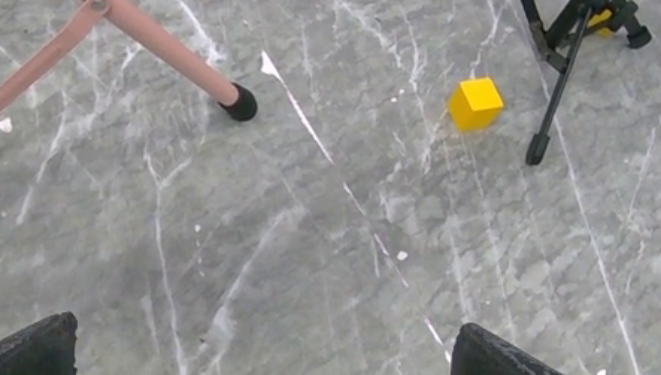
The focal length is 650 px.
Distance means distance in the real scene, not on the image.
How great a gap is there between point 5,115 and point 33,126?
0.061 ft

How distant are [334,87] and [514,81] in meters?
0.143

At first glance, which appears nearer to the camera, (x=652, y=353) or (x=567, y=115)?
(x=652, y=353)

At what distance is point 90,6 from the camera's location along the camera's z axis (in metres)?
0.286

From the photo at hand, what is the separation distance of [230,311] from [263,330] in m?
0.022

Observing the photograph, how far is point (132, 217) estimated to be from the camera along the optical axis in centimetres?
37.9

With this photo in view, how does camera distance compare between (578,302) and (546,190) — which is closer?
(578,302)

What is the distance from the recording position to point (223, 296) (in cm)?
36.7

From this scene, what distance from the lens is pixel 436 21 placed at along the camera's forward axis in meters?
0.521

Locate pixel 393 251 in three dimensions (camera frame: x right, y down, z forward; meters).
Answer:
(0.039, 0.041, 0.408)

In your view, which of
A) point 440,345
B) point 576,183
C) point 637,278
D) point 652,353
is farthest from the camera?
point 576,183

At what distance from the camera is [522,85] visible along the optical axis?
1.666ft

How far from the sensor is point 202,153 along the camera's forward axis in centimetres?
41.2

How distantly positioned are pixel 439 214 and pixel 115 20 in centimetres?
23.4

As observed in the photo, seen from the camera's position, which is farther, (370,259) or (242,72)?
(242,72)

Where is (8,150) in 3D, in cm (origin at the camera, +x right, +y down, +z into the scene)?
(-19.5, -2.3, 38.2)

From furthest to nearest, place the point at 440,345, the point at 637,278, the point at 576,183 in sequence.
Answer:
1. the point at 576,183
2. the point at 637,278
3. the point at 440,345

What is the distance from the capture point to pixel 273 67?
1.513 feet

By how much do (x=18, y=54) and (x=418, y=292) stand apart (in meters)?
0.300

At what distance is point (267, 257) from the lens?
386mm

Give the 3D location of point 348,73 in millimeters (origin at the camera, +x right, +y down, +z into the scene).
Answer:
(12, -80, 474)

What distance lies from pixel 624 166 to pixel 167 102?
1.087ft

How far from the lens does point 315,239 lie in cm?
40.0
